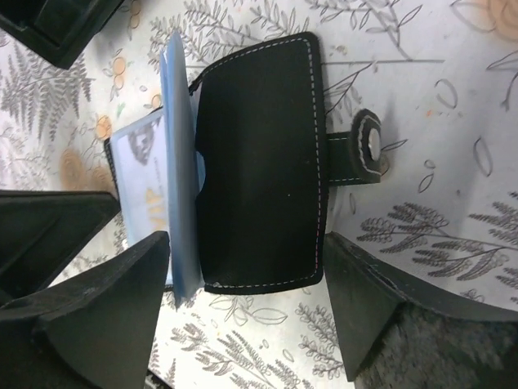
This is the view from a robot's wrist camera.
Where should a robot be, right or left of the rigid black open-topped box at (52, 23), to pull it away from the side edge of the picture it's nearest?
1) left
2) right
Answer:
2) right
If the robot kept only the right half of the image, would the part of the rigid black open-topped box at (52, 23) still be visible?
1) yes
2) no
Answer:
2) no
